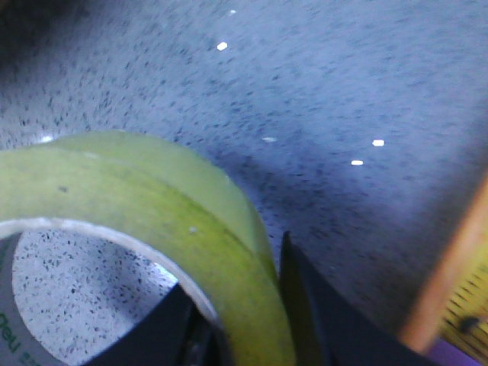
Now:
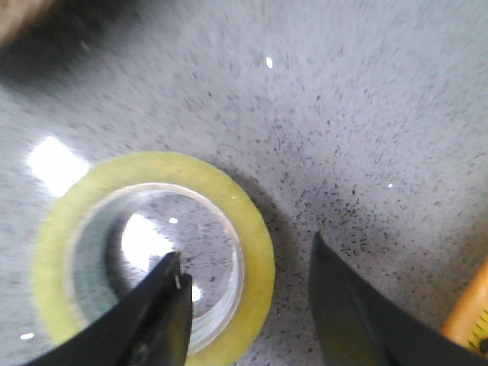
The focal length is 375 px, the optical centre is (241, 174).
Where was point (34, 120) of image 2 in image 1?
out of view
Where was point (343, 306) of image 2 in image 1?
on the gripper
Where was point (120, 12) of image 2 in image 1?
[65, 7]
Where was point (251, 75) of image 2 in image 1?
[203, 62]
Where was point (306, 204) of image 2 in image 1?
[267, 190]
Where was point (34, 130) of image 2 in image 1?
out of view
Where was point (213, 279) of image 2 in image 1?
hidden
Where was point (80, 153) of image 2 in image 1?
hidden
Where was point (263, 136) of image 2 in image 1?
[220, 124]
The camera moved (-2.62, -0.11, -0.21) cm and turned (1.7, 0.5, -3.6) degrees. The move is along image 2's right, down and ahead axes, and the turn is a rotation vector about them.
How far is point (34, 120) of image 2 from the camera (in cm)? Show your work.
In image 1: out of view, so can't triangulate
Depth by eye ≈ 21.6 cm
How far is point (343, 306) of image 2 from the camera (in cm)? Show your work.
In image 1: it moves with the camera, so can't triangulate
Depth by eye ≈ 8.2 cm
